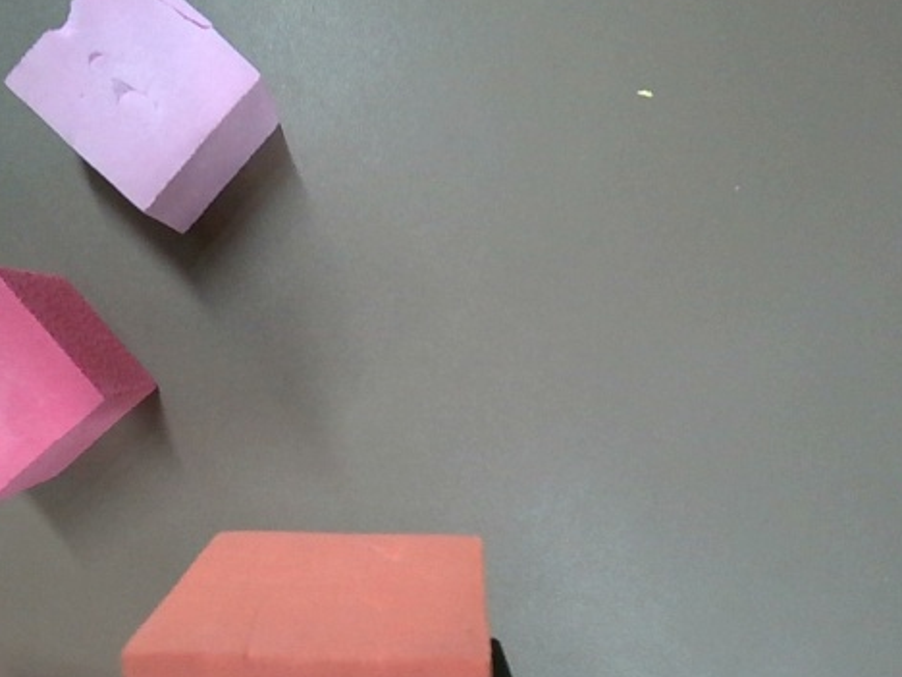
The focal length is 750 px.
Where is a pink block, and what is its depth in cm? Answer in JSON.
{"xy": [139, 83], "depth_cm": 24.1}
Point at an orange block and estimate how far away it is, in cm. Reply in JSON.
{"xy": [311, 672], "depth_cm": 11.8}
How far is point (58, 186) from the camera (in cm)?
30.3
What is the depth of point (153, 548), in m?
0.32
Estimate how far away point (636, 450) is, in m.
0.32
